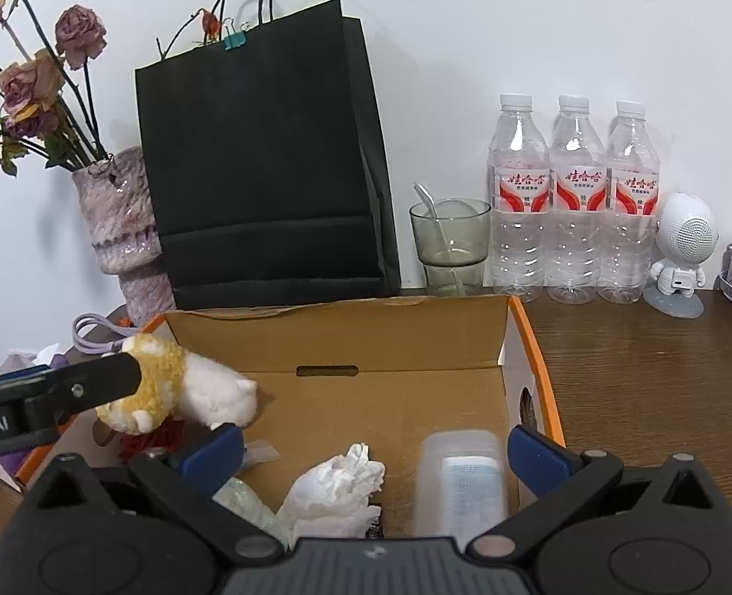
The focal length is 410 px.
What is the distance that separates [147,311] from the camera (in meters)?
0.486

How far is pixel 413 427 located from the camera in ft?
0.943

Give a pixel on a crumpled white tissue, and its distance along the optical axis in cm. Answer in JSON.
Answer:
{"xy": [337, 489], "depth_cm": 20.5}

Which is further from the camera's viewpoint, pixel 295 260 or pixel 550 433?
pixel 295 260

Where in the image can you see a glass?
(449, 243)

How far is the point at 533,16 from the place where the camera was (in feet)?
1.068

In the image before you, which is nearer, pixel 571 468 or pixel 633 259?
pixel 571 468

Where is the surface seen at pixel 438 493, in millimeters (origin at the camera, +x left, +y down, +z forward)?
(-33, 88, 166)

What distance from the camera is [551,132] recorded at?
1.231ft

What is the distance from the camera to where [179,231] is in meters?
0.409

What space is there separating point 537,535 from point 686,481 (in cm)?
4.5

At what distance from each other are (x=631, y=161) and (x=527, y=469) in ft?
1.208

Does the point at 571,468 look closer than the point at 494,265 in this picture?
Yes

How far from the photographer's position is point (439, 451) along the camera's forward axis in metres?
0.185

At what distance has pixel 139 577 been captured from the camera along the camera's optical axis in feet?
0.133

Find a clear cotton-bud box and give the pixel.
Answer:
[460,483]

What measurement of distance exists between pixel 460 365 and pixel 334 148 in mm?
215

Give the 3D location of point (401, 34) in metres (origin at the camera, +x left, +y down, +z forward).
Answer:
(-0.035, -0.284, 0.370)

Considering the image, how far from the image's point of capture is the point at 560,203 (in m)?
0.368

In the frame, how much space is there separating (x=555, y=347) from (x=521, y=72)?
0.287m
